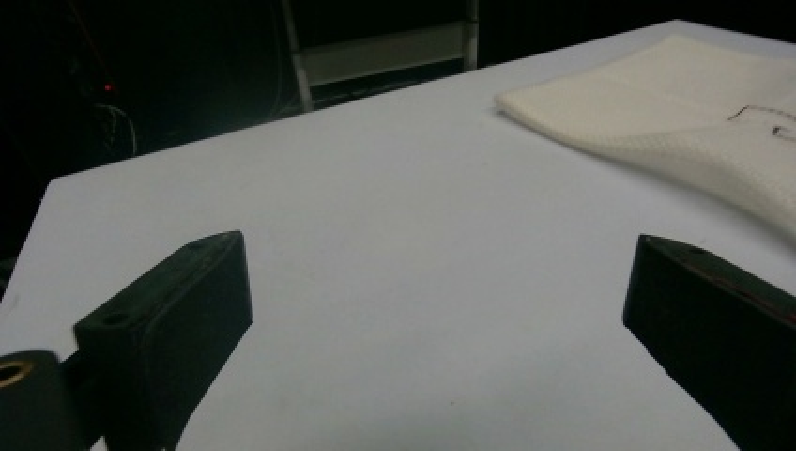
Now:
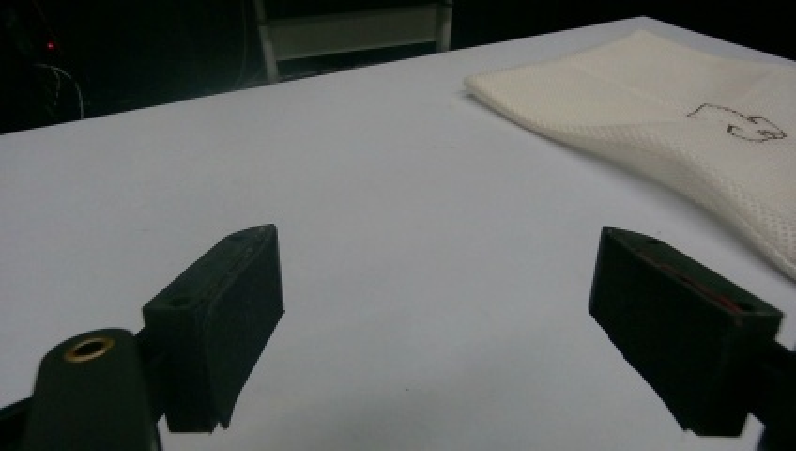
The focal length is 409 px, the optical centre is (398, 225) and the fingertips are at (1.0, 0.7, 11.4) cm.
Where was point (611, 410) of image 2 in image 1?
[658, 426]
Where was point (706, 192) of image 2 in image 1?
[753, 198]
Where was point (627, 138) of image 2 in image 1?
[664, 146]
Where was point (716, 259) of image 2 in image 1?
[770, 270]
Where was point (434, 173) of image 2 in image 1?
[467, 190]
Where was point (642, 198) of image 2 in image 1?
[684, 206]
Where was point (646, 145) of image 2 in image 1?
[684, 153]
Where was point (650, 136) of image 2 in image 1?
[688, 143]
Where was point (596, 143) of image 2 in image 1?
[631, 153]
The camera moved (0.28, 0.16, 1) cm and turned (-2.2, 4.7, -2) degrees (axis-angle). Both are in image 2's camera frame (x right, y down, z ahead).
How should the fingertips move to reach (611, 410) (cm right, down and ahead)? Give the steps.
Same point in image 1: (658, 426)
Lens distortion: small
With the camera's turn undone = (658, 426) rotated by (2.2, -4.7, 2) degrees = (603, 406)
Disparity in x = 603 - 611 = -8 px, too small to triangulate
Depth ≈ 17.3 cm
Right of the camera = (x - centre x) · depth / focal length = (611 - 398) · 17.3 / 409 = 9.0 cm
Down from the camera = (y - centre y) · depth / focal length = (410 - 225) · 17.3 / 409 = 7.8 cm
From the fingertips = (right, down, depth) - fingertips = (9.0, 7.8, 17.3) - (1.0, 0.7, 11.4) = (8.0, 7.1, 5.9) cm
Would closing now pinch that exact spot? no
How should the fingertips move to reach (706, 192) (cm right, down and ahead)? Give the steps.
Same point in image 1: (753, 198)
Lens distortion: small
With the camera's turn undone = (753, 198) rotated by (2.2, -4.7, 2) degrees = (700, 196)
Disparity in x = 700 - 706 = -6 px, too small to triangulate
Depth ≈ 27.0 cm
Right of the camera ≈ 20.6 cm
Down from the camera ≈ -2.2 cm
From the fingertips = (right, down, depth) - fingertips = (20.6, -2.2, 27.0) - (1.0, 0.7, 11.4) = (19.6, -2.9, 15.6) cm
Would closing now pinch that exact spot? no
